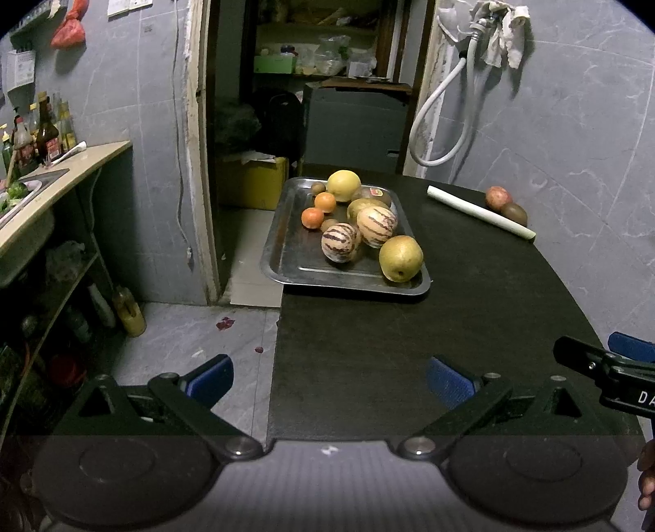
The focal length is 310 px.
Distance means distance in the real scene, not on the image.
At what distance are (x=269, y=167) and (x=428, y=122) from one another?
1.143 m

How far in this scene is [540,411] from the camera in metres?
0.064

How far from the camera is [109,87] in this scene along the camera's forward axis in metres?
0.639

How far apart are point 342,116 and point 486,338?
1.144m

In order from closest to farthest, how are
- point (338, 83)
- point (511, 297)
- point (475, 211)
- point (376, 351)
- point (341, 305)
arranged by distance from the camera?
point (376, 351)
point (341, 305)
point (511, 297)
point (475, 211)
point (338, 83)

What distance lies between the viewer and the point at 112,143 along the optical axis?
76.3cm

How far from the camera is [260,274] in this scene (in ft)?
4.896

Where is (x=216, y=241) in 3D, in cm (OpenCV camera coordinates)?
(-48.3, -17.5, 118.4)

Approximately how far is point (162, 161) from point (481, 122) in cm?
102.3

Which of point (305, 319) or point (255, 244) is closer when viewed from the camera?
point (305, 319)

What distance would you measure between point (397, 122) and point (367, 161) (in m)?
0.234

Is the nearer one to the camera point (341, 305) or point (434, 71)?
point (341, 305)

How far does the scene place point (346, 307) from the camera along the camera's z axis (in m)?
0.342

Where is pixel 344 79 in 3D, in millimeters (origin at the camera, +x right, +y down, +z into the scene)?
(56, -994, 1238)

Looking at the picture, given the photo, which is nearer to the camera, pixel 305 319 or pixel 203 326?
pixel 305 319

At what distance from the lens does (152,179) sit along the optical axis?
0.887 m

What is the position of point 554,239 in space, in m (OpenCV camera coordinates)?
(0.437, -0.088, 0.483)

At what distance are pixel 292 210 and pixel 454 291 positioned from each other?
0.285m

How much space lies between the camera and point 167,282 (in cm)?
121.4

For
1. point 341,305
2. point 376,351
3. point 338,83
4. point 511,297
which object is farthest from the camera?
point 338,83

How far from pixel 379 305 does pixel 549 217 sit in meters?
0.441

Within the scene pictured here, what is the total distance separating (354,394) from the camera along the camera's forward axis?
0.261 metres

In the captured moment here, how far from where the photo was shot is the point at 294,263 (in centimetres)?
38.6
